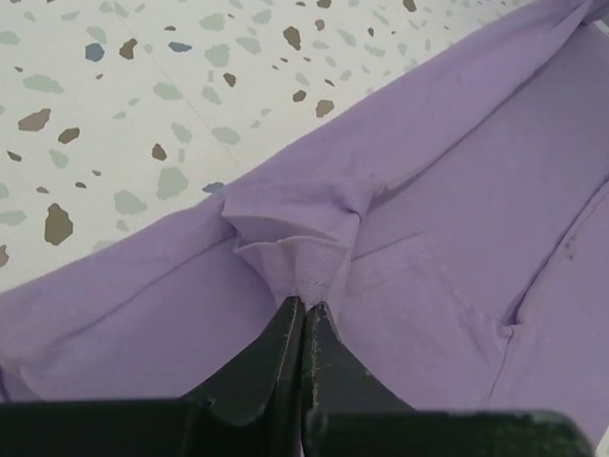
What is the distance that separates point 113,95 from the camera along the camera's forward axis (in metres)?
0.31

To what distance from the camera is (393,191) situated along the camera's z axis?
1.107 ft

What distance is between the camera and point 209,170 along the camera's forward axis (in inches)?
11.97

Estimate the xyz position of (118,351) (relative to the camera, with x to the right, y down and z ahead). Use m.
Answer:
(-0.096, 0.064, 0.244)

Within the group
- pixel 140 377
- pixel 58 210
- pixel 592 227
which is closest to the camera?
pixel 140 377

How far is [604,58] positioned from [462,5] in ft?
0.60

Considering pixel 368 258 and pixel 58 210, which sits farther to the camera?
pixel 368 258

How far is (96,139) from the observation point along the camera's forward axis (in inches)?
11.49

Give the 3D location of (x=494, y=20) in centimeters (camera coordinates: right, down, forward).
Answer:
(19.4, -21.2, 46.2)

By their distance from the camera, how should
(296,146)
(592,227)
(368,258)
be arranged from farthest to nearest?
(592,227)
(296,146)
(368,258)

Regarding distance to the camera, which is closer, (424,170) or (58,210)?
(58,210)

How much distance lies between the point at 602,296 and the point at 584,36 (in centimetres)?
32.7

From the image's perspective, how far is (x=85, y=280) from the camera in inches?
9.86

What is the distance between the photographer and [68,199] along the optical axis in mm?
271

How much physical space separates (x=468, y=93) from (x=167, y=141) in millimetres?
259

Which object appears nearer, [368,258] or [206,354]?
[206,354]

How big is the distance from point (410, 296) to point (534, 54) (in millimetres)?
301

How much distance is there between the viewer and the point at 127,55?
12.79 inches

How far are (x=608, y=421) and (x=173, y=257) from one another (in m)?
0.31

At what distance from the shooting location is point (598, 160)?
1.386 ft

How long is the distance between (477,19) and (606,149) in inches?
7.16

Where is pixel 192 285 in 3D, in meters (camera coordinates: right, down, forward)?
(-0.064, 0.032, 0.268)

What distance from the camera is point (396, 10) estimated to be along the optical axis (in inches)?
16.97
